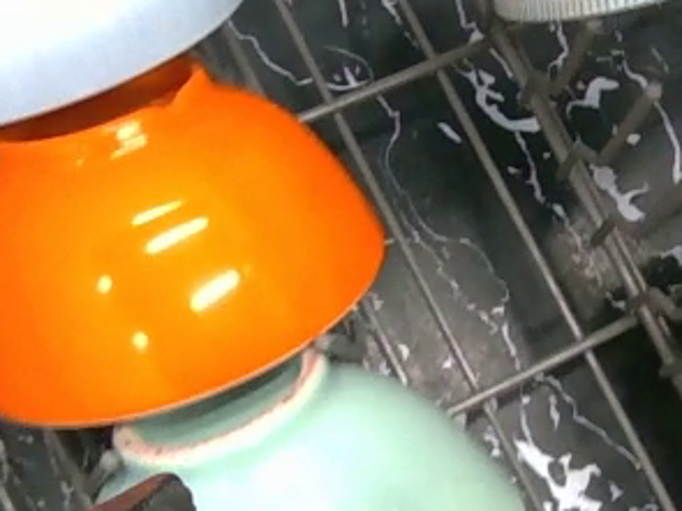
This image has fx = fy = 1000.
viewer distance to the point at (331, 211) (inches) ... 10.1
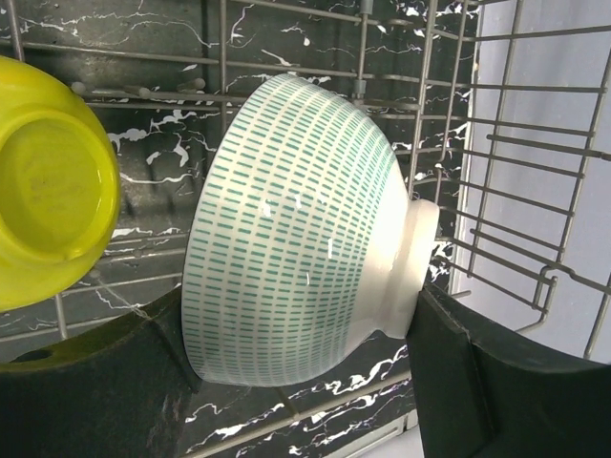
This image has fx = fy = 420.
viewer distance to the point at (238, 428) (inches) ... 17.0
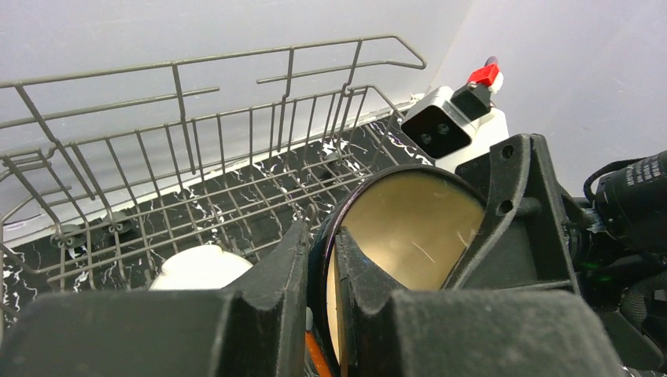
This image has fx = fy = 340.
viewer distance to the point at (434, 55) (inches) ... 28.0
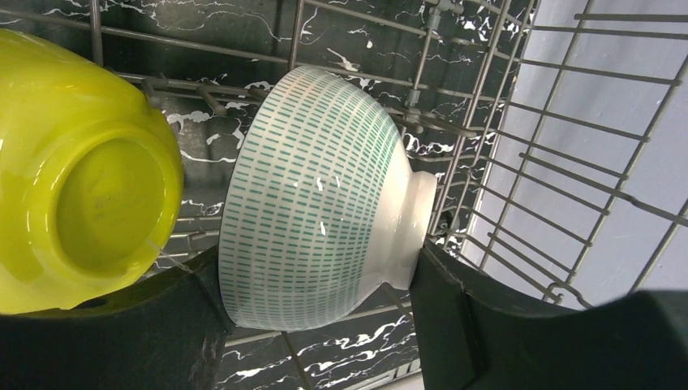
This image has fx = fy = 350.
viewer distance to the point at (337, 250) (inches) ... 4.4
